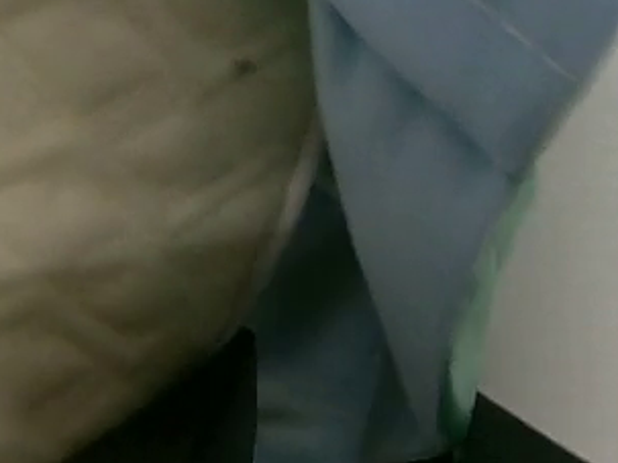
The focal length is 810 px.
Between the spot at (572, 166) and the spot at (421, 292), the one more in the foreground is the spot at (421, 292).
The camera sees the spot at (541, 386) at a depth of 14 cm.
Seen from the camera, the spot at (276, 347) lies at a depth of 14 cm.
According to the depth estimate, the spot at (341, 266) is 13 cm from the camera.
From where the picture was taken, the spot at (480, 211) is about 10 cm away.
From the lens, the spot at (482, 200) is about 10 cm away.
